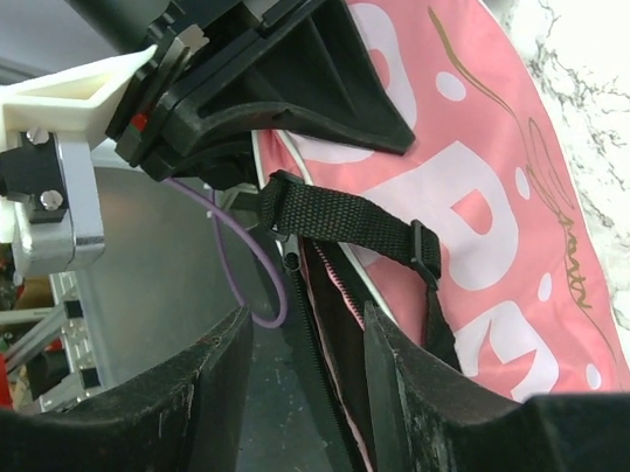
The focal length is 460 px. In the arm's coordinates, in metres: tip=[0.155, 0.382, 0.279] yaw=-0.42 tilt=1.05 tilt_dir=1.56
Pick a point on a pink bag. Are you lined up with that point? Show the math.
Pink bag: pixel (483, 178)
Going straight down, the gripper lands at: (390, 304)
Error right in the picture ≈ 0.020 m
Error up in the picture ≈ 0.065 m
Picture right, in the arm's axes = (cos(yaw), sin(yaw)) = (cos(-0.42), sin(-0.42)) = (0.913, -0.408)
Picture up, in the arm's axes = (-sin(yaw), cos(yaw)) = (0.408, 0.913)
Move = error right * picture right + error up * picture up = 0.020 * (0.913, -0.408) + 0.065 * (0.408, 0.913) = (0.045, 0.051) m
Target = tip + move = (0.155, 0.382) + (0.045, 0.051) = (0.200, 0.433) m
Distance to move = sqrt(0.045^2 + 0.051^2) = 0.068 m
Lined up (within 0.02 m)? 0.068 >= 0.02, so no
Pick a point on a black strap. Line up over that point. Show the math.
Black strap: pixel (296, 209)
Going straight down, the gripper lands at: (390, 304)
Error right in the picture ≈ -0.015 m
Error up in the picture ≈ 0.037 m
Picture right, in the arm's axes = (cos(yaw), sin(yaw)) = (cos(-0.42), sin(-0.42)) = (0.913, -0.408)
Picture up, in the arm's axes = (-sin(yaw), cos(yaw)) = (0.408, 0.913)
Move = error right * picture right + error up * picture up = -0.015 * (0.913, -0.408) + 0.037 * (0.408, 0.913) = (0.001, 0.040) m
Target = tip + move = (0.155, 0.382) + (0.001, 0.040) = (0.156, 0.422) m
Distance to move = sqrt(0.001^2 + 0.040^2) = 0.040 m
Lined up already (within 0.02 m)? 0.040 >= 0.02, so no
